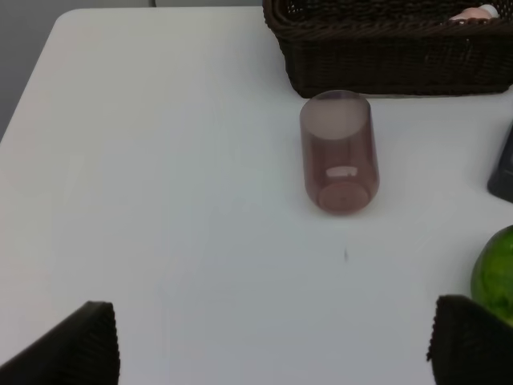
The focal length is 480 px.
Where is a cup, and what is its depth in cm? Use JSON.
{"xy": [339, 152], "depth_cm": 39.6}
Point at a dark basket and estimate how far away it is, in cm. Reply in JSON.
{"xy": [377, 64], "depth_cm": 46.3}
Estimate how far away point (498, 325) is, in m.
0.10
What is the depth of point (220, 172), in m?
0.46
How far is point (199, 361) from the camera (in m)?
0.35
